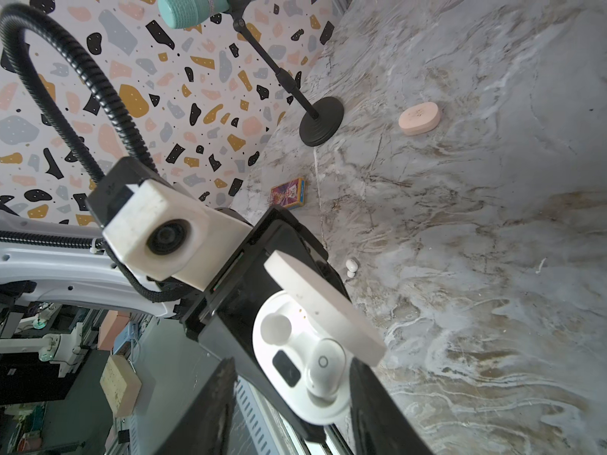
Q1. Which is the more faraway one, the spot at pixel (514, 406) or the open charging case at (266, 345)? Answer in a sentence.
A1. Measured from the camera, the farther of the spot at pixel (514, 406) and the open charging case at (266, 345) is the spot at pixel (514, 406).

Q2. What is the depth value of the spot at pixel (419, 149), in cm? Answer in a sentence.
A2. The estimated depth of the spot at pixel (419, 149) from the camera is 42.3 centimeters.

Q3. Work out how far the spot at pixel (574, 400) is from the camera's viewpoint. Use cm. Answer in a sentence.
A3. Seen from the camera, the spot at pixel (574, 400) lies at a depth of 24.5 centimeters.

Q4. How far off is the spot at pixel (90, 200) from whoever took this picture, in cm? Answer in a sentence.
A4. Looking through the camera, the spot at pixel (90, 200) is about 11.2 centimeters away.

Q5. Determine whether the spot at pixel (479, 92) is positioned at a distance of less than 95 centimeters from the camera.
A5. yes

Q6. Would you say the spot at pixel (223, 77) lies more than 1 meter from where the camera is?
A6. no

